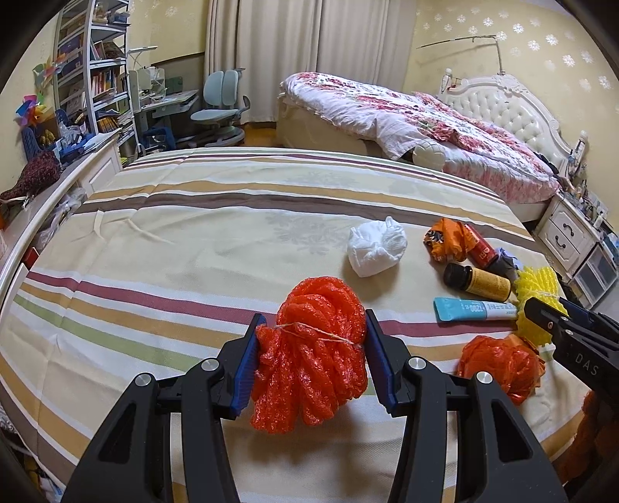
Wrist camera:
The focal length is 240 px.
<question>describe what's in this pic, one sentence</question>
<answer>A black gripper holds a shiny red-orange bundle over a striped cloth with a few small items on it, in a bedroom with a floral-covered bed, a desk chair and shelves.</answer>
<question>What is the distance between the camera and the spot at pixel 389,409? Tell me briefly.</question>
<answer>The depth of the spot at pixel 389,409 is 6 cm.</answer>
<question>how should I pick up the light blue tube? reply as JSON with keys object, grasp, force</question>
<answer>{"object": "light blue tube", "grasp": "across the narrow width, near the middle", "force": "gentle, so it isn't squeezed"}</answer>
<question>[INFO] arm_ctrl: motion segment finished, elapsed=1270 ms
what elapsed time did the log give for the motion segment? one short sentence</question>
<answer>The log gives an elapsed time of 1270 ms.</answer>
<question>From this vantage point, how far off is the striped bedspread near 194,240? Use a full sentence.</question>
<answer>The estimated depth of the striped bedspread near 194,240 from the camera is 20 cm.</answer>
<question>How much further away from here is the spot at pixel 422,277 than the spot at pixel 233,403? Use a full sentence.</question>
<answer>Along the depth axis, the spot at pixel 422,277 lies beyond the spot at pixel 233,403 by 13 cm.</answer>
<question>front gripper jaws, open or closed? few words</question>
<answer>Closed around an object</answer>
